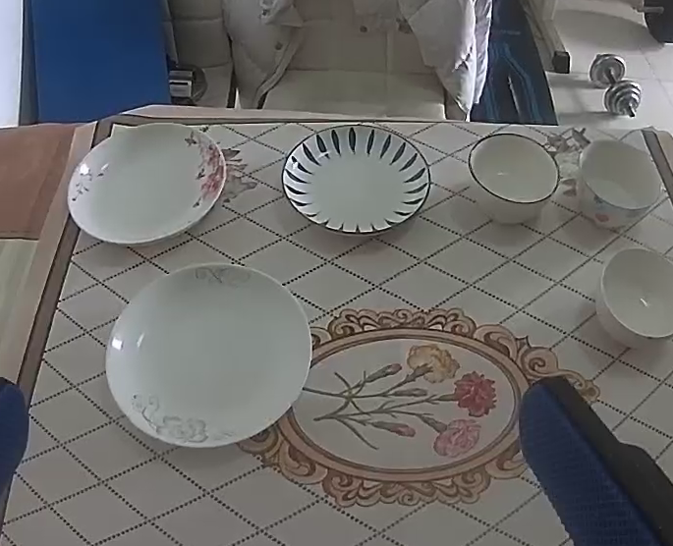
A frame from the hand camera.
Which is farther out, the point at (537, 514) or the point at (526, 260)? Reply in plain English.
That's the point at (526, 260).

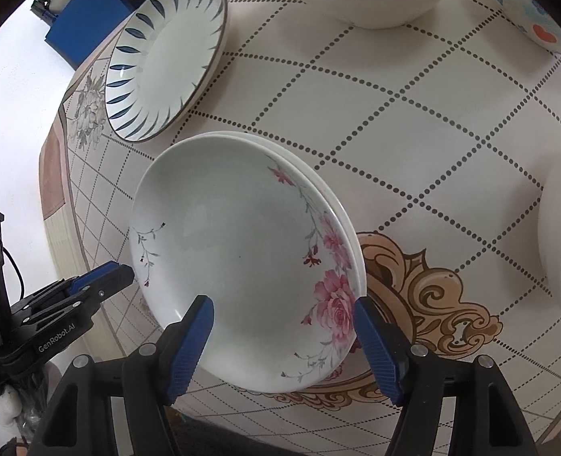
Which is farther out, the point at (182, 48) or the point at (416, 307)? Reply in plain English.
That's the point at (182, 48).

